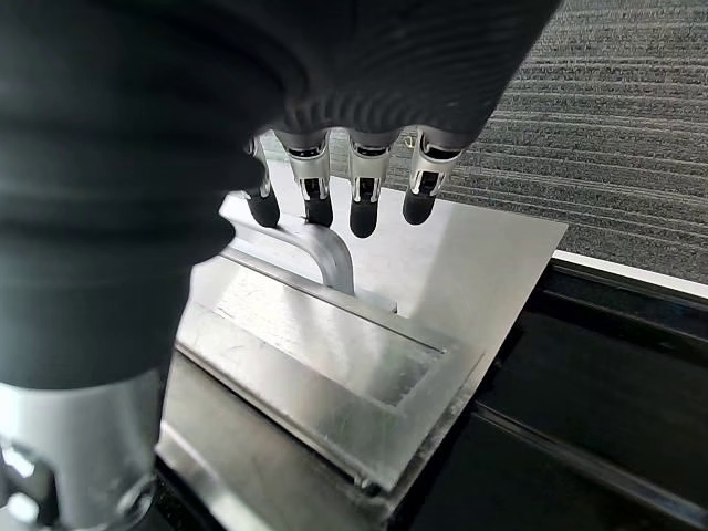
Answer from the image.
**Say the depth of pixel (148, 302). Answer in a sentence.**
It's about 9.2 cm away.

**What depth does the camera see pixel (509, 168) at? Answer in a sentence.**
That's 60.6 cm.

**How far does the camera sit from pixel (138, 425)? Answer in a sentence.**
I'd estimate 11.1 cm.

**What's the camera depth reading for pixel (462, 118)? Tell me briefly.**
Roughly 9.1 cm.

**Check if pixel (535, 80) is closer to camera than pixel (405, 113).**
No.

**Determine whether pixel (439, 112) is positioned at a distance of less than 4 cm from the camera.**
No.

